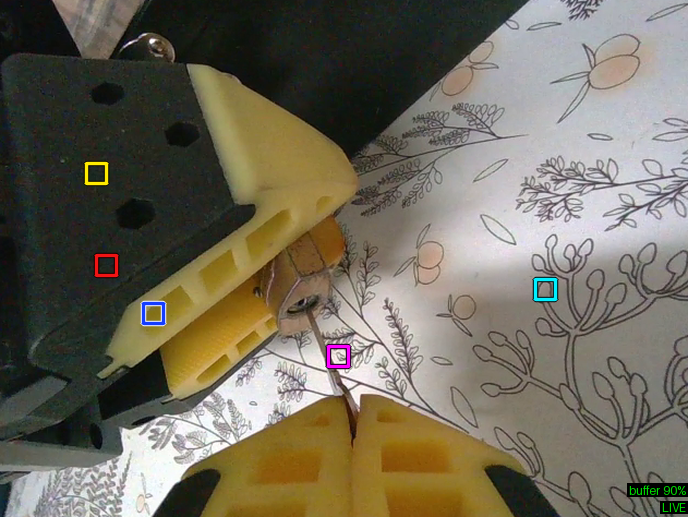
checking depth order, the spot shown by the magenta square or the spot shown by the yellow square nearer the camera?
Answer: the spot shown by the yellow square
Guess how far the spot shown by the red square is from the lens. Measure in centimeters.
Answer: about 6.2 cm
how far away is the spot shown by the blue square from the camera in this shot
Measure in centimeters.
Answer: about 7.7 cm
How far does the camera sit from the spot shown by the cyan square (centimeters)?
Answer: about 10.2 cm
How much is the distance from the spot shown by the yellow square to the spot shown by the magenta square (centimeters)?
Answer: about 9.6 cm
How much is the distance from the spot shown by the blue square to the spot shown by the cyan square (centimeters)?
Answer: about 8.7 cm
